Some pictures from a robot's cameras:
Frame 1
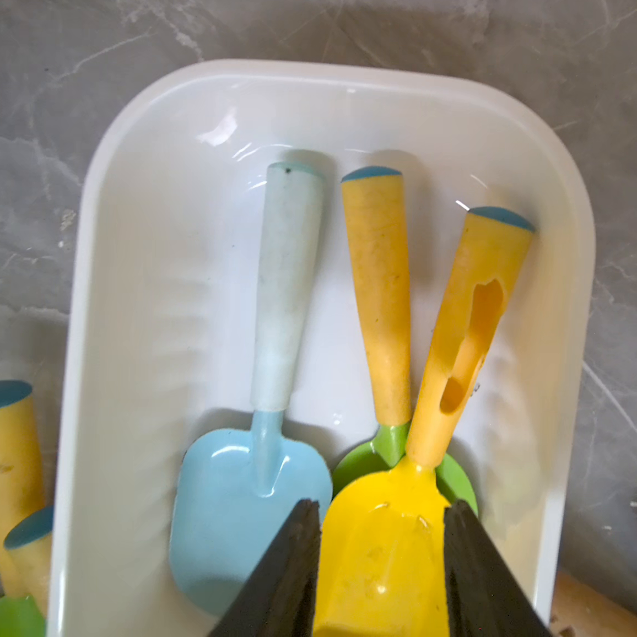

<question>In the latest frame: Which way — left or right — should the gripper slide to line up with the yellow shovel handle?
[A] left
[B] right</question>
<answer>B</answer>
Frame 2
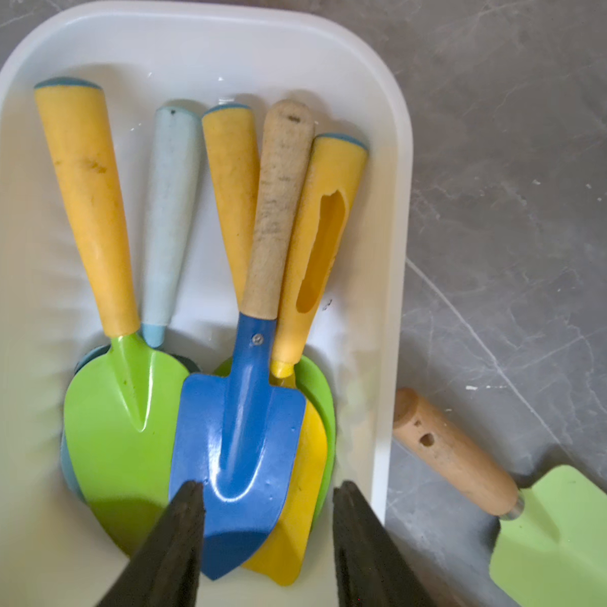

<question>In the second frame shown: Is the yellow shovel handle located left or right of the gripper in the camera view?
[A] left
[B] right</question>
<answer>A</answer>
